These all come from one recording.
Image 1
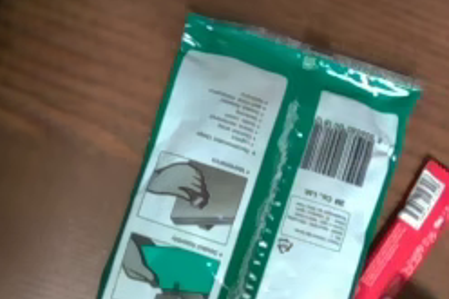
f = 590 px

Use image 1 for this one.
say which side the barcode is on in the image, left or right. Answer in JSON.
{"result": "right"}
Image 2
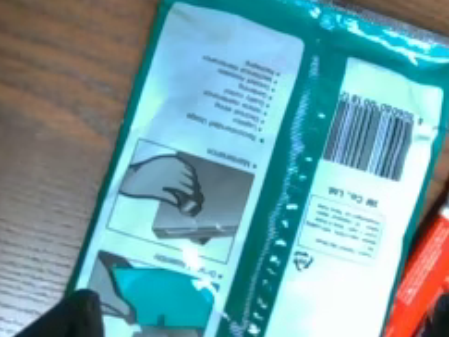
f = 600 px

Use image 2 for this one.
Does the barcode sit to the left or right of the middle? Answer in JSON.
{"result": "right"}
